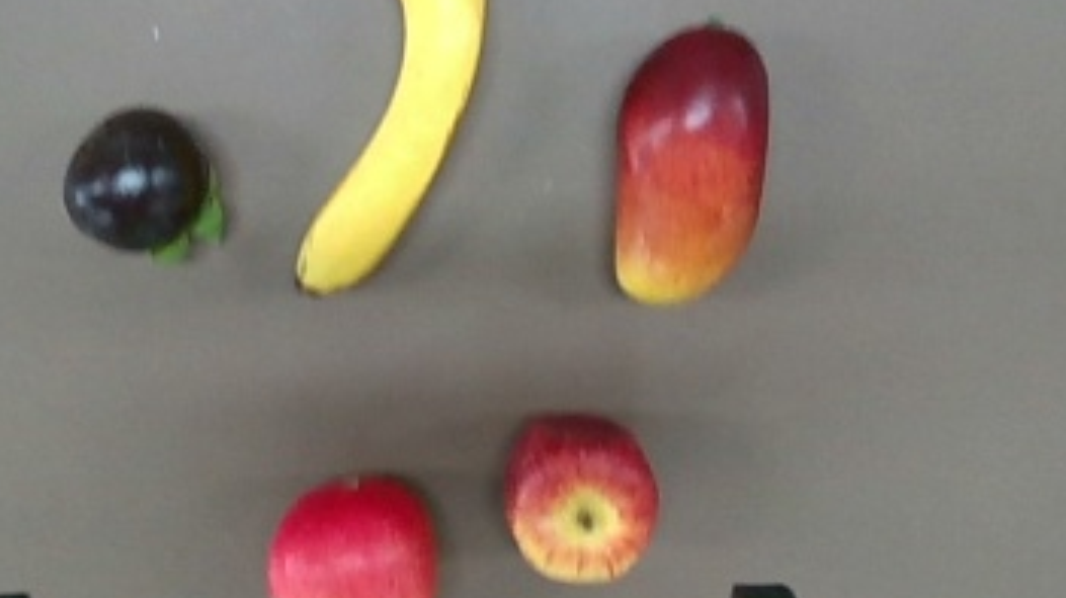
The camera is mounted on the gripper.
- Which way should the red oblong fruit at pixel column 693, row 95 slide to reach the nearer side edge of the photo, left or right?
- Right.
- Once the picture is rotated 180 degrees, which would have the smaller top-origin y pixel value, the red oblong fruit at pixel column 693, row 95 or the apple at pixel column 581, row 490?
- The apple.
- Swinging the camera to the left, is the red oblong fruit at pixel column 693, row 95 lost from view later or earlier than the middle of the current shot?
- Earlier.
